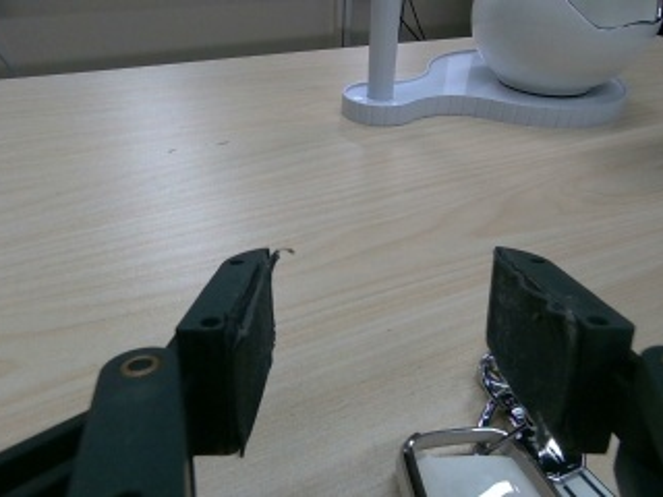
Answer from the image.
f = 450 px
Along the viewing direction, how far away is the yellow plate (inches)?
I can't find the yellow plate in this picture.
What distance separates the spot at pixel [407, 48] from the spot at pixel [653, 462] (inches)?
approx. 20in
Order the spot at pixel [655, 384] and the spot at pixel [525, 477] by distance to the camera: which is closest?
the spot at pixel [655, 384]
